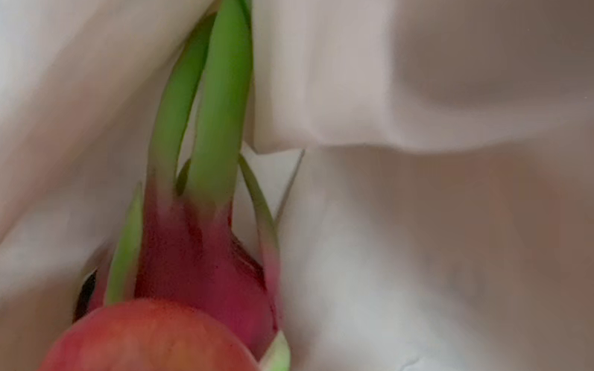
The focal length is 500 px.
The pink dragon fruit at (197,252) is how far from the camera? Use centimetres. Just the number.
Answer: 18.8
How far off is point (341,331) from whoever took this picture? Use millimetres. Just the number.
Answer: 236
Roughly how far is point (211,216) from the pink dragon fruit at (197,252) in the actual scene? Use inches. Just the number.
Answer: 0.5
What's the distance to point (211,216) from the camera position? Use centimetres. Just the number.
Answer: 19.2
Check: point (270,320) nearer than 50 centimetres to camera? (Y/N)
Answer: Y.
